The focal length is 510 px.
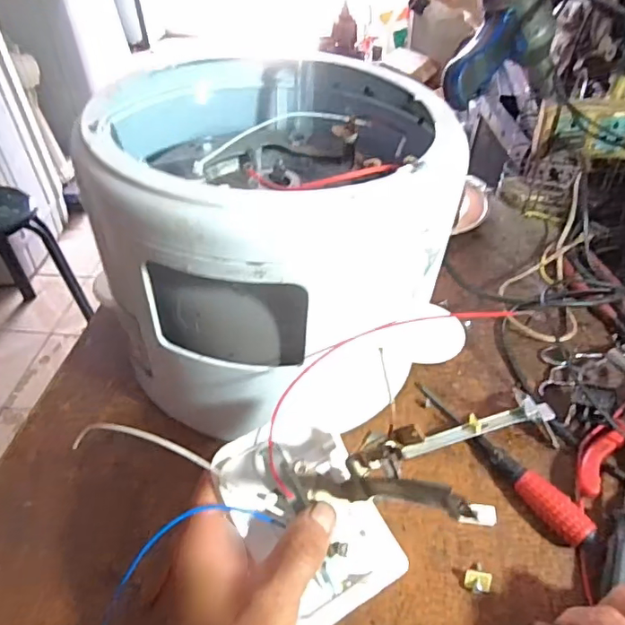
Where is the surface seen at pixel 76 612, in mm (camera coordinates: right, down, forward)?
(-144, 184, 299)

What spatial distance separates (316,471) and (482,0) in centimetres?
50.5

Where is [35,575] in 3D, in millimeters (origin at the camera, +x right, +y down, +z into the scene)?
(-176, 168, 313)

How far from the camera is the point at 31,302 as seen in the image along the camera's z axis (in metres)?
1.64

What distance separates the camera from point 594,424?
414mm

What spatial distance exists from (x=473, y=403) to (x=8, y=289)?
5.205ft

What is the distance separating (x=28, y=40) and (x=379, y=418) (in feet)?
6.83

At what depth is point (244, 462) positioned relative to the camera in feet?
0.95

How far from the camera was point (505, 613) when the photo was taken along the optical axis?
0.31 metres

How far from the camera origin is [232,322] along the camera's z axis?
332 mm

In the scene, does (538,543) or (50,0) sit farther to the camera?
(50,0)

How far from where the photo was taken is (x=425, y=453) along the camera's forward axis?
393 mm

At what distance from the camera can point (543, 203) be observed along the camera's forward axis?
659 mm

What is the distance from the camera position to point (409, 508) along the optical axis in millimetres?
360

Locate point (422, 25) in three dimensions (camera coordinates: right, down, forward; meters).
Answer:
(0.501, -1.291, 2.442)

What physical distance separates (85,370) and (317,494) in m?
0.25

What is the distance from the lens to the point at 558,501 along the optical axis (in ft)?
1.14

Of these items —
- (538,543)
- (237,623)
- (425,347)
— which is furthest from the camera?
(425,347)

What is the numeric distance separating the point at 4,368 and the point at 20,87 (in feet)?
3.10

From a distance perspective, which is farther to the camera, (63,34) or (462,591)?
(63,34)

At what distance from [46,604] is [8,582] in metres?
0.03

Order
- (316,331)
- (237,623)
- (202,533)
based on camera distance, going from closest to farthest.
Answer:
(237,623), (202,533), (316,331)

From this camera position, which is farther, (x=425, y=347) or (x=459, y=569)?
(x=425, y=347)
